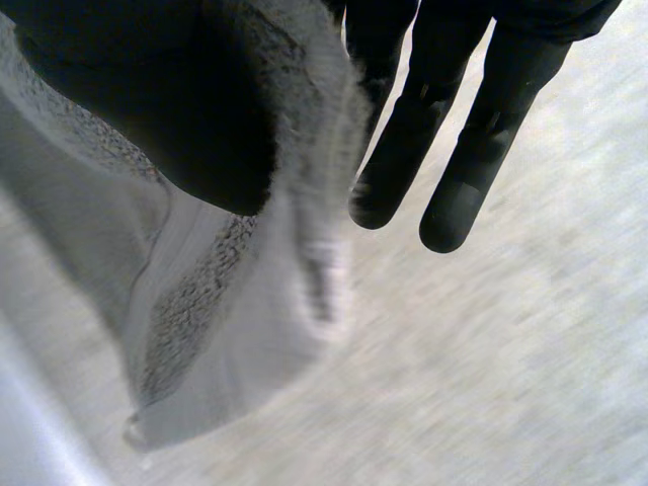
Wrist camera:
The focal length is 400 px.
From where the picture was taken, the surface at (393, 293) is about 51 centimetres away.
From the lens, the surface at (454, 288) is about 53 centimetres away.
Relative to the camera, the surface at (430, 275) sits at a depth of 52 centimetres.
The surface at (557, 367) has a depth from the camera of 52 centimetres.
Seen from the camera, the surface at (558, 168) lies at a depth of 54 centimetres.
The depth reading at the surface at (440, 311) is 52 centimetres.
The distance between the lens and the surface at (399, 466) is 48 centimetres.
